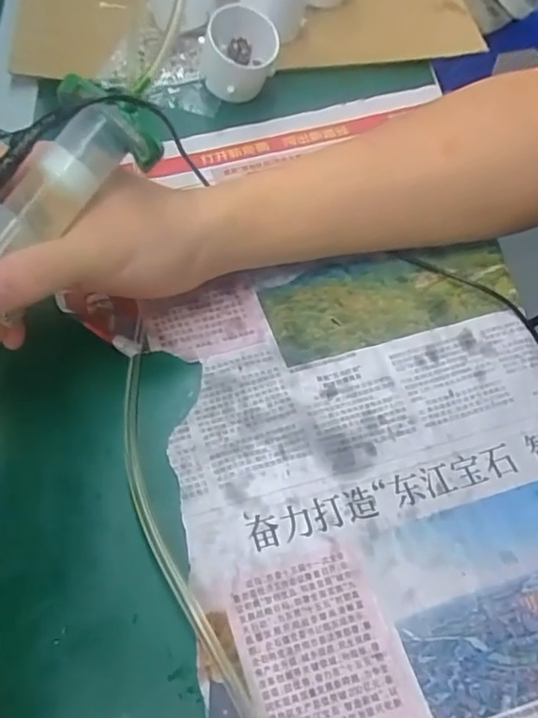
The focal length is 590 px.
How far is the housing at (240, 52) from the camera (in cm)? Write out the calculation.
Edges: (238, 3), (238, 103)
Real size ~ 7.1 cm
Size in the image = 103 - 3 = 100 px
Distance from the camera = focal length * real size / size in the image = 590 * 7.1 / 100 = 41.9 cm
